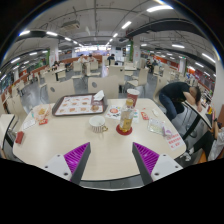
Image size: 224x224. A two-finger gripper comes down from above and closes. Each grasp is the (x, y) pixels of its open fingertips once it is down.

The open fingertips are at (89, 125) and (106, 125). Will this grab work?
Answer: Yes

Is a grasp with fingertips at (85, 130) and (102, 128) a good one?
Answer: No

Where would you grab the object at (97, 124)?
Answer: [[89, 126], [106, 125]]

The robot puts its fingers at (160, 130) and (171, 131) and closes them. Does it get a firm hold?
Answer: Yes

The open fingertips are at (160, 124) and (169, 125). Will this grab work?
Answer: No

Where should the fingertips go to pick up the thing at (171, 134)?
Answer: [[162, 135], [172, 136]]

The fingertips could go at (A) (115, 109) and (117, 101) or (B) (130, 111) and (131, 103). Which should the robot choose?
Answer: B

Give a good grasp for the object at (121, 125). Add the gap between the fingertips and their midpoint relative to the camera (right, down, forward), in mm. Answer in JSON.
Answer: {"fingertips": [[121, 106], [135, 106]], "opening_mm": 63, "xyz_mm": [69, -21, 372]}

